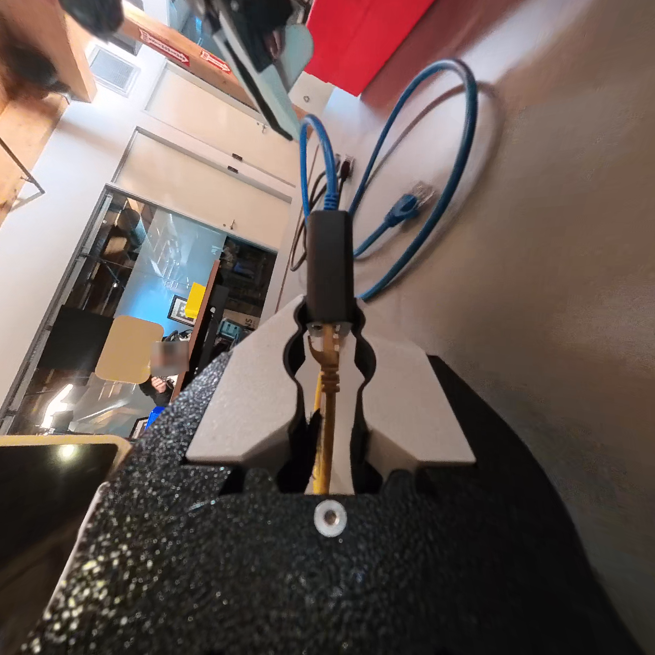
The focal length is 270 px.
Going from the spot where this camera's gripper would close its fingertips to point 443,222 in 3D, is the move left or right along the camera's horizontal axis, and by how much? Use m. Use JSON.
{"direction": "right", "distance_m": 0.070}

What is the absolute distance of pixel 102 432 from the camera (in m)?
3.102

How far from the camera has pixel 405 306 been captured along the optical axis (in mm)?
177

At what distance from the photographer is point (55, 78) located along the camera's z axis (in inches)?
121.10

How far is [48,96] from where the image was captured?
10.577ft

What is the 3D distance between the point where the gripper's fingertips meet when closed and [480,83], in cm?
16.7

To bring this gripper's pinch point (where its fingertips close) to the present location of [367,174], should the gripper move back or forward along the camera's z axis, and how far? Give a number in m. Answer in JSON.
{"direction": "forward", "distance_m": 0.129}

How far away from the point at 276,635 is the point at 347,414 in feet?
0.550

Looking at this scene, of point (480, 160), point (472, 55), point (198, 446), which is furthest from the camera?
point (472, 55)

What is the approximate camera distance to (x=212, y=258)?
394.2 centimetres

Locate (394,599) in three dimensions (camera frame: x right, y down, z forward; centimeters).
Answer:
(1.0, 4.0, 4.1)

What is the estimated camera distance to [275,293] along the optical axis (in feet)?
1.974

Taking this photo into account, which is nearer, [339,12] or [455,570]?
[455,570]

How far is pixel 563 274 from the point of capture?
0.099m

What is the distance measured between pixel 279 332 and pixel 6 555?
1.423ft

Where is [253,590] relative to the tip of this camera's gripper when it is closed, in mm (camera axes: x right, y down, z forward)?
(-11, 56, -110)

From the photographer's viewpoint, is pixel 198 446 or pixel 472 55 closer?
pixel 198 446

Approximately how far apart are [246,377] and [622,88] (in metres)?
0.166

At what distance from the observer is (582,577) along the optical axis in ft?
0.151

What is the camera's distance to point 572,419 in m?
0.086

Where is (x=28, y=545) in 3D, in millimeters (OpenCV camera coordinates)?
(-319, 233, 293)

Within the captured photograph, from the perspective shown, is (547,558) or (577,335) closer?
(547,558)

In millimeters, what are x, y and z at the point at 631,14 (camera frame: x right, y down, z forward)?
(114, -117, 103)

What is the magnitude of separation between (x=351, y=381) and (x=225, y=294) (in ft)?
5.488

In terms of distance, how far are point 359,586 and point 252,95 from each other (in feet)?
1.182

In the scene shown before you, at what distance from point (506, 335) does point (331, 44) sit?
0.428 meters

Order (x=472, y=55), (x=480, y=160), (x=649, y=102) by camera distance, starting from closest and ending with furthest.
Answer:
(x=649, y=102), (x=480, y=160), (x=472, y=55)
